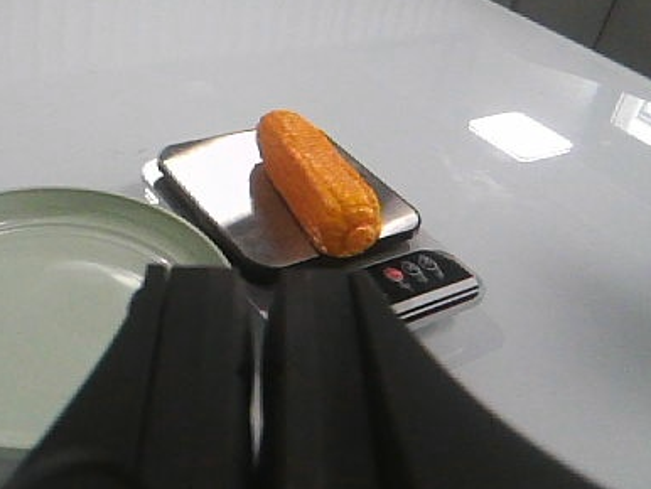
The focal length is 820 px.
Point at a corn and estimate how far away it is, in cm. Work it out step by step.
Location: (333, 203)
Edges: (286, 201), (346, 161)
Span in pixels = √((346 - 286)² + (201 - 161)²) = 72 px
True span ≈ 4.5 cm
Depth = focal length × true span / span in pixels = 820 × 4.5 / 72 = 51.2 cm
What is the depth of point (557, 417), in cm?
45.6
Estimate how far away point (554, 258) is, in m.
0.588
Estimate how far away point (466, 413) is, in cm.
7.8
